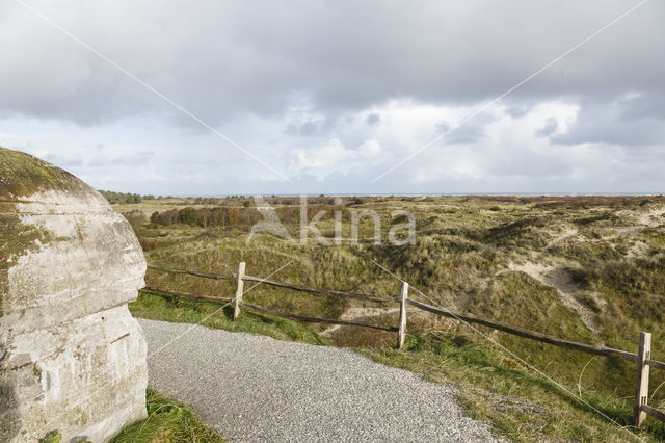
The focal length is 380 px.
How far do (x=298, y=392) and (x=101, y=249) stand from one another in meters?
3.24

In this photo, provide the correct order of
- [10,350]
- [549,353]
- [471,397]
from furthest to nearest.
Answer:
[549,353] → [471,397] → [10,350]

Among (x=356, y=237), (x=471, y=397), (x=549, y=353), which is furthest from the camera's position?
(x=356, y=237)

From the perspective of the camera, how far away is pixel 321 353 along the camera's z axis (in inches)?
272

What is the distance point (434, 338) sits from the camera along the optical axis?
8172 mm

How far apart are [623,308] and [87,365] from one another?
1427 cm

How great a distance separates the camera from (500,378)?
5961 millimetres

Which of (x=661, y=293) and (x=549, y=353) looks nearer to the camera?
(x=549, y=353)

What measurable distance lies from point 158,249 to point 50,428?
21203mm

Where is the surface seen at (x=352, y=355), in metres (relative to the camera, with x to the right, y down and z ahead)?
(0.37, 2.42, 6.80)

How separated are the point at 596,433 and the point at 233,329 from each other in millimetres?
6806

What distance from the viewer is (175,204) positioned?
62.3 metres

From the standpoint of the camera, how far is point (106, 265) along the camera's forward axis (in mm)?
3047

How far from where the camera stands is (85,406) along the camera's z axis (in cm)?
295

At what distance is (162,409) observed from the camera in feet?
13.1

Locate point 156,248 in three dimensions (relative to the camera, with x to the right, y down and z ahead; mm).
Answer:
(-10786, 1623, 23000)

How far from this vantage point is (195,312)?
33.1 ft

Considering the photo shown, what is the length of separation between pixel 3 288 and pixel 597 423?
21.1 ft

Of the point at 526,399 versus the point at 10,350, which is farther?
the point at 526,399

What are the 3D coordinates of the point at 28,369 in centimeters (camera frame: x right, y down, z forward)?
(-206, 100, 254)

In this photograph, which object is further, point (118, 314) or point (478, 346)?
point (478, 346)

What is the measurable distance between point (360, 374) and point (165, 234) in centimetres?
2730

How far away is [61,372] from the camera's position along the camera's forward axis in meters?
2.73
